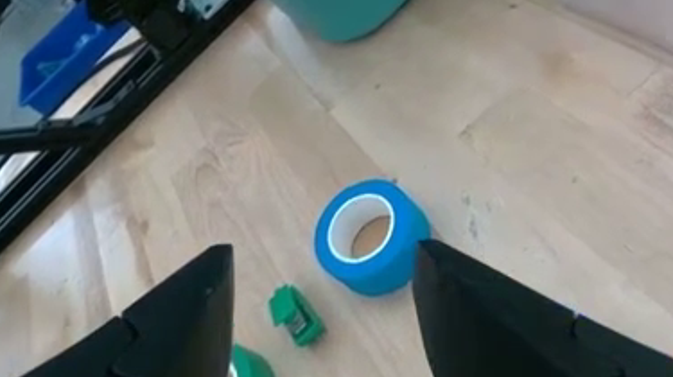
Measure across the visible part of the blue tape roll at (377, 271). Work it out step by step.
Real size ≈ 6.0 cm
Opposite edges: (342, 280), (404, 192)
Apparent size = √((404 - 342)² + (280 - 192)²) = 108 px
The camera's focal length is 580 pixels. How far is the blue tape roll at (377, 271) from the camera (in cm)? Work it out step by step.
Depth = focal length · real size / apparent size = 580 · 6.0 / 108 = 32.2 cm
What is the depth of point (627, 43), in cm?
31.4
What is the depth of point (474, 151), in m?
0.338
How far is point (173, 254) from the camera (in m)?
0.460
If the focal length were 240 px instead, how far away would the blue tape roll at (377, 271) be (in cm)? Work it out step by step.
Depth = focal length · real size / apparent size = 240 · 6.0 / 108 = 13.3 cm
